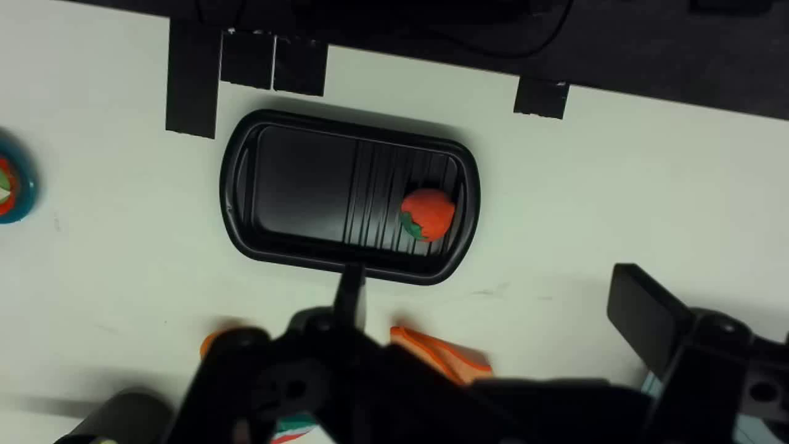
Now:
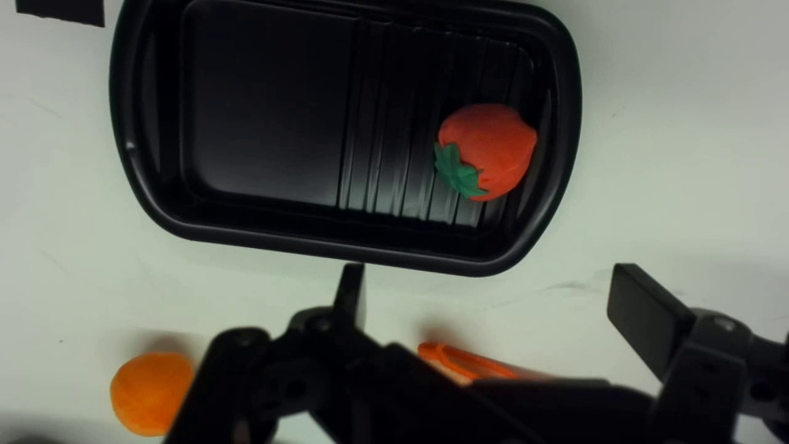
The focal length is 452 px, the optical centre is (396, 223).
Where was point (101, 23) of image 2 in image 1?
[213, 137]
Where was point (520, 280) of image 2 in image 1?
[453, 288]
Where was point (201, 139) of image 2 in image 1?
[265, 201]
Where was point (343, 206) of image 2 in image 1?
[346, 242]
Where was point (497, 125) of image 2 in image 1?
[431, 203]
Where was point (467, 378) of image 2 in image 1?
[420, 348]
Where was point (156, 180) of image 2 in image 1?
[240, 226]
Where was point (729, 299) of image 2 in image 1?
[580, 302]
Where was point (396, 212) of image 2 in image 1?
[378, 246]
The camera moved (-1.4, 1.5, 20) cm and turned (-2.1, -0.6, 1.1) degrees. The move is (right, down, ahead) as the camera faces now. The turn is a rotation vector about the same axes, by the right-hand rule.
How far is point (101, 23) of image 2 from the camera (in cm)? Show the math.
Same point in image 1: (213, 137)
Lens distortion: small
Corrected for the turn = (213, 137) rotated by (2.1, 0.6, -1.1) degrees = (215, 124)
Shift in x = 215 - 101 = 114 px
Pixels from centre = 215 - 396 = -181 px
Depth = (focal length × move right - pixels from centre × move ahead) / shift = (452 × (-1.4) - (-181) × 20) / 114 = (-632.8 - (-3620)) / 114 = 2987.2 / 114 = 26.2 cm
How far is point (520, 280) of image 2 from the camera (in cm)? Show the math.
Same point in image 1: (453, 288)
Lens distortion: small
Corrected for the turn = (453, 288) rotated by (2.1, 0.6, -1.1) degrees = (459, 270)
Shift in x = 459 - 520 = -61 px
Pixels from centre = 459 - 396 = 63 px
Depth = (focal length × move right - pixels from centre × move ahead) / shift = (452 × (-1.4) - 63 × 20) / (-61) = (-632.8 - 1260) / (-61) = -1892.8 / (-61) = 31.0 cm
